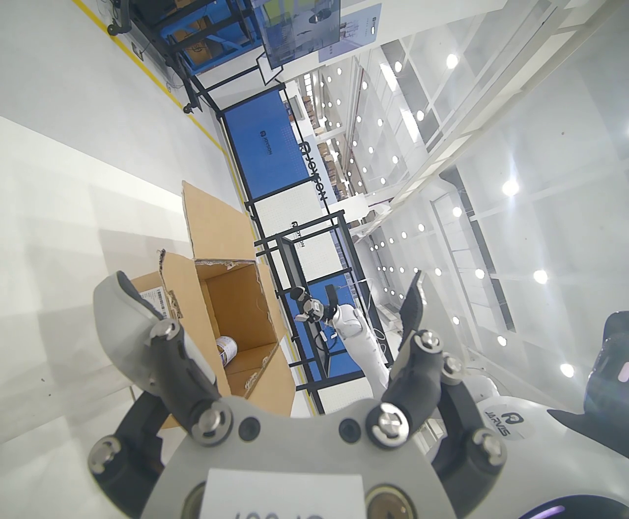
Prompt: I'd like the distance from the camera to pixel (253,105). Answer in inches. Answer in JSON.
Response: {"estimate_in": 135.8}

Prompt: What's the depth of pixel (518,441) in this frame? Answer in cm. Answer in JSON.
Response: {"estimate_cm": 34.5}

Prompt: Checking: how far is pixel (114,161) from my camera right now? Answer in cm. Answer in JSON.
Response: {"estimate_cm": 132.1}

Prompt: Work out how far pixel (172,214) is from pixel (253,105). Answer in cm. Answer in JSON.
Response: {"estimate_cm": 363.9}

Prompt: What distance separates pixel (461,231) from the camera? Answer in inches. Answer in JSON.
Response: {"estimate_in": 187.5}

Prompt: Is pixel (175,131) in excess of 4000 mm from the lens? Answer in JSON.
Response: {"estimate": false}

